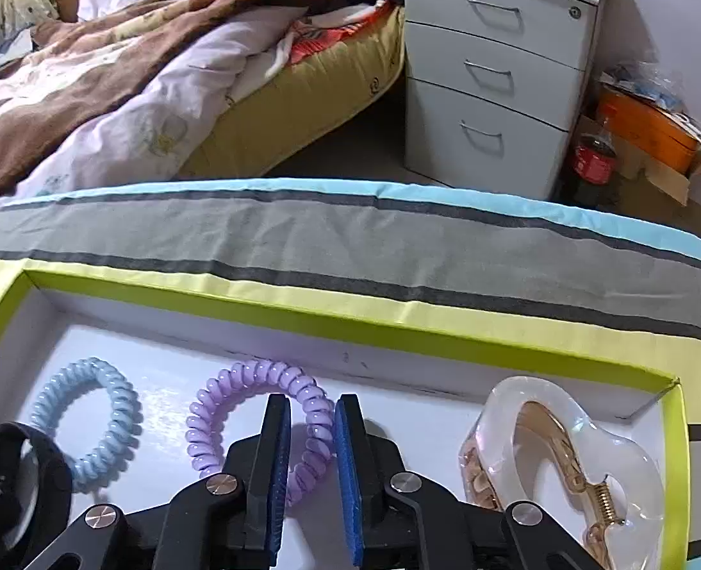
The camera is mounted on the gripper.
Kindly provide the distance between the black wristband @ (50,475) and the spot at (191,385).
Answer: roughly 6.4 centimetres
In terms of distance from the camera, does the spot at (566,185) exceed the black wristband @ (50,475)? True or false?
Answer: True.
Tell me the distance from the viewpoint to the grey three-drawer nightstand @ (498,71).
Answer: Its depth is about 66.3 centimetres.
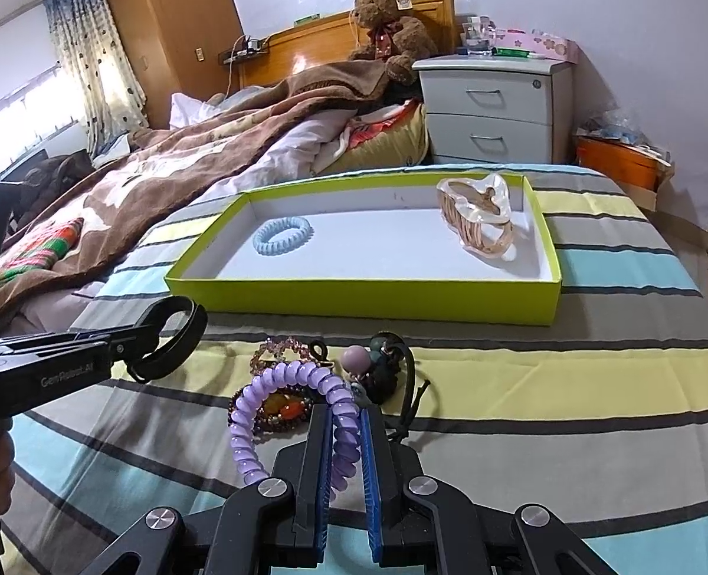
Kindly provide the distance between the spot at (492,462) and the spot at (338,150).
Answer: roughly 86.5 centimetres
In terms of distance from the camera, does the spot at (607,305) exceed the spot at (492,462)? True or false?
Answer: True.
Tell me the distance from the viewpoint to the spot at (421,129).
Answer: Its depth is about 102.7 centimetres.
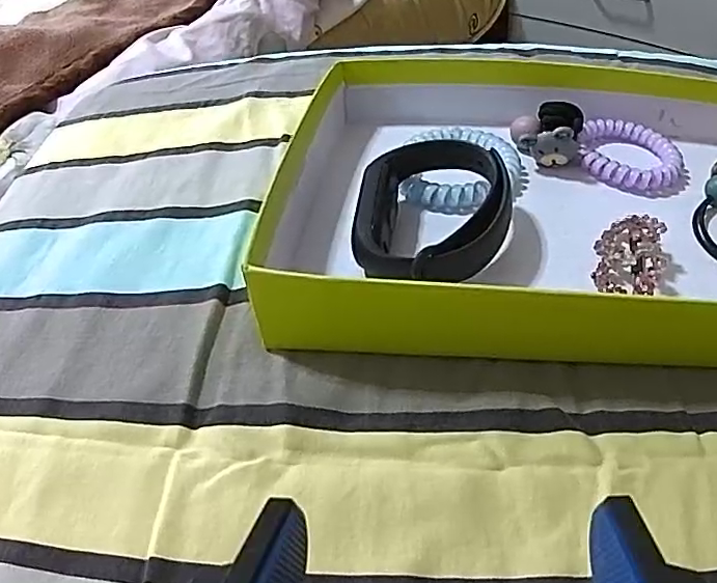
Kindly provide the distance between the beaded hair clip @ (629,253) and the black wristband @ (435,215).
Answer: roughly 7.4 centimetres
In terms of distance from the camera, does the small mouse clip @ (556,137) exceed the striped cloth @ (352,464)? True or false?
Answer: True.
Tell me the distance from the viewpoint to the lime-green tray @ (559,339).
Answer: Its depth is about 17.9 centimetres.
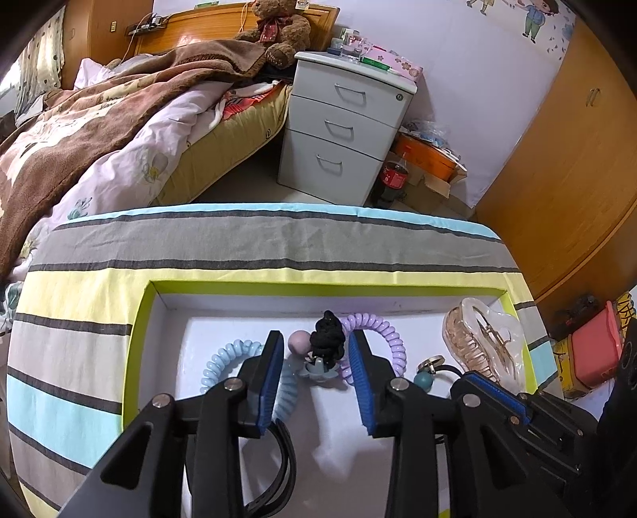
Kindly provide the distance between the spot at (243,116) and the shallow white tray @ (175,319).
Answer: roughly 68.2 centimetres
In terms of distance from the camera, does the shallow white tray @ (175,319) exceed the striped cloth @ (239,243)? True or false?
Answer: False.
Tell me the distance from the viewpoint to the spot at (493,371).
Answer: Its depth is about 12.5 centimetres.
